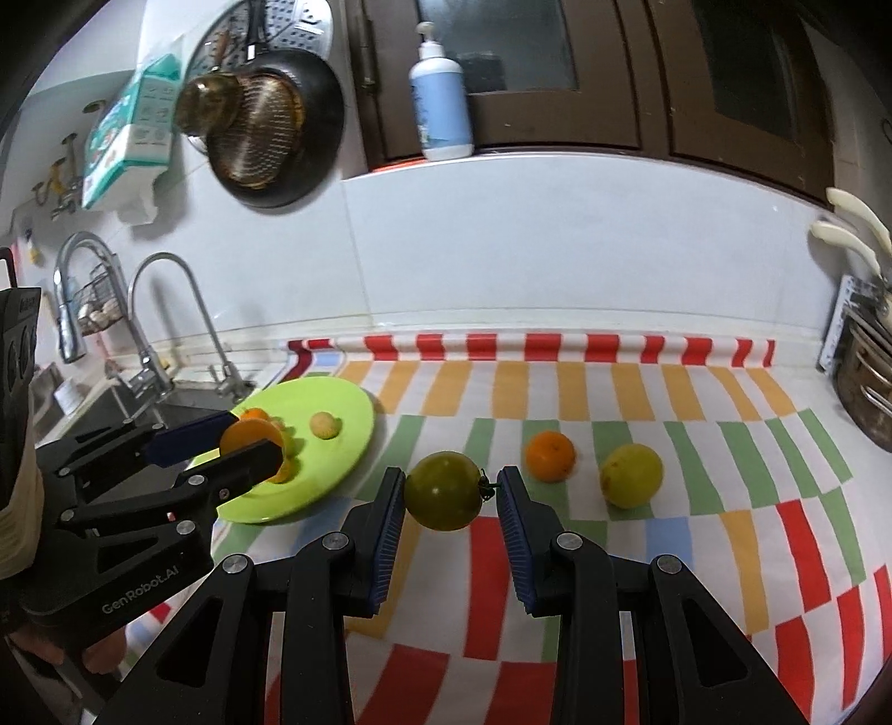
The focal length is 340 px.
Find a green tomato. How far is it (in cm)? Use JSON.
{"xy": [444, 489], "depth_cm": 10.6}
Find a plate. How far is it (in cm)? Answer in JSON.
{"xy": [346, 413], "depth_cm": 35.9}
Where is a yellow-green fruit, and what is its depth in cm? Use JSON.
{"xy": [630, 474], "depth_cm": 21.2}
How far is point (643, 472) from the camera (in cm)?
21.0
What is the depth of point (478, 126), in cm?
34.4
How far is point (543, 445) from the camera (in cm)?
26.1
